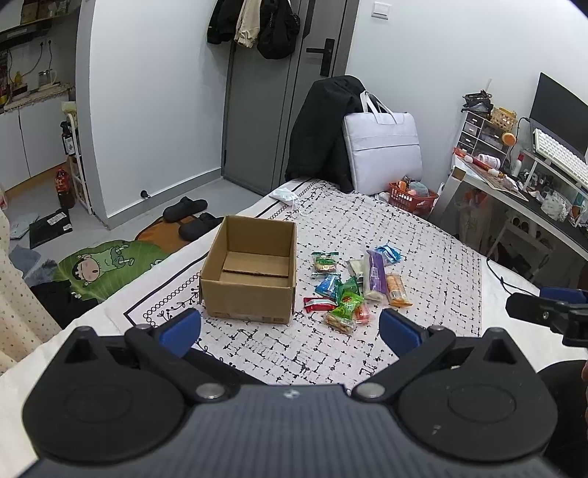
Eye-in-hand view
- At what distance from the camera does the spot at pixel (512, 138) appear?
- 0.720m.
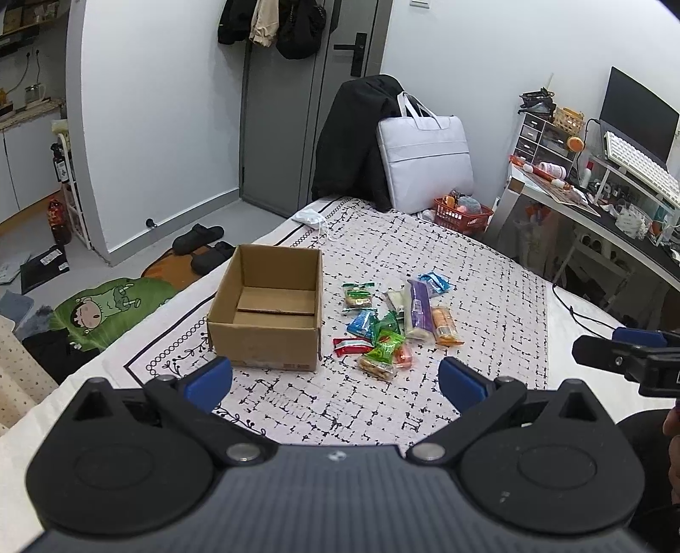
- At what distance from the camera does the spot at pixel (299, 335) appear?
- 0.404m.
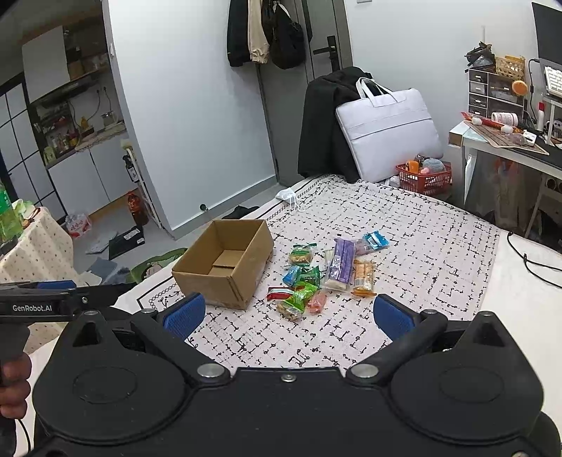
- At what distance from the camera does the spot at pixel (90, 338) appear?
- 0.065m.
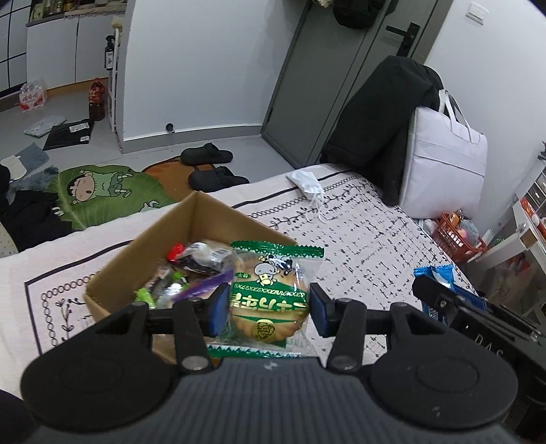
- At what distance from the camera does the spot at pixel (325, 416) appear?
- 0.041m.
